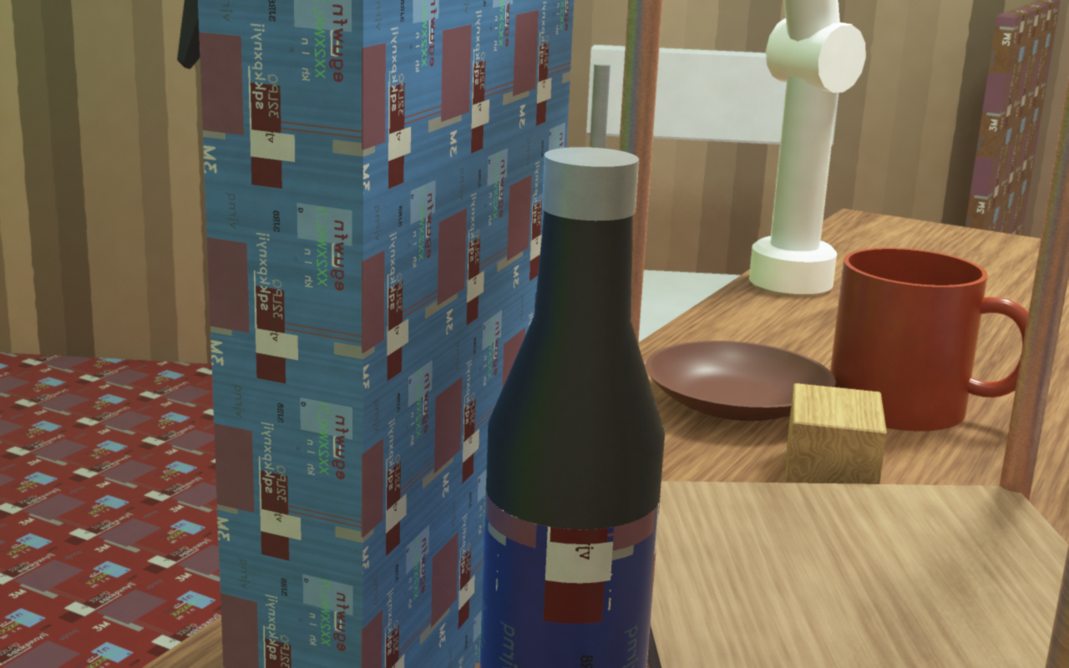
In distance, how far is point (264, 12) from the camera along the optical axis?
1.309ft

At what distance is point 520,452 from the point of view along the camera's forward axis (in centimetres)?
43.6

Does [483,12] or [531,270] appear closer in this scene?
[483,12]

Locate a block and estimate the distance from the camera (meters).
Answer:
[835, 436], 0.722 meters

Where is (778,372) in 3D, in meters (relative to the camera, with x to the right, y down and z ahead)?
(0.161, 0.026, 0.890)

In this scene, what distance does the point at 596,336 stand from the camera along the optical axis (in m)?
0.431

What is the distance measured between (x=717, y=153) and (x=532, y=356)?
2582 mm

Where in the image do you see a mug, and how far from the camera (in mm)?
(915, 334), 811 mm

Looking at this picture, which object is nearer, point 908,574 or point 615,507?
point 615,507

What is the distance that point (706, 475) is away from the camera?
757 mm

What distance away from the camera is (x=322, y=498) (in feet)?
1.454

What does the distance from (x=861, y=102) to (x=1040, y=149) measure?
1.319ft

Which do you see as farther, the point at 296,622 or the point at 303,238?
the point at 296,622

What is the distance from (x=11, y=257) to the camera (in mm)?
3107

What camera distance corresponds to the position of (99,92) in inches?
117.08

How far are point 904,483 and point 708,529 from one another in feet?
0.525

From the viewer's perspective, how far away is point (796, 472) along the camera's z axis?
732 millimetres

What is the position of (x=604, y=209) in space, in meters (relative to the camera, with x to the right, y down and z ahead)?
(0.022, -0.039, 0.419)

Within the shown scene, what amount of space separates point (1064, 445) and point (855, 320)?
0.145m
